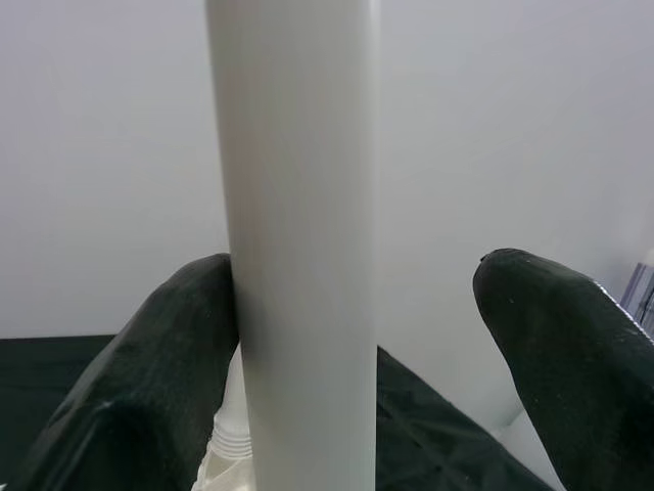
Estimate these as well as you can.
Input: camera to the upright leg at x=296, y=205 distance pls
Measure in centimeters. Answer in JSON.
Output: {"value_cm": 7.7}
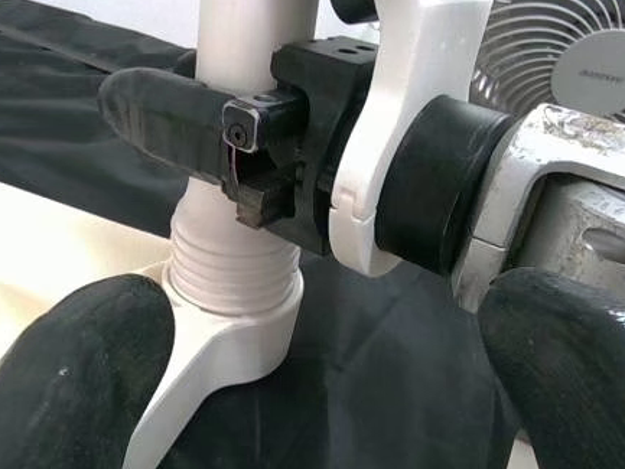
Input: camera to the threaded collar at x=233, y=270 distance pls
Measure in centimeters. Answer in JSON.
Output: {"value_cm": 23.1}
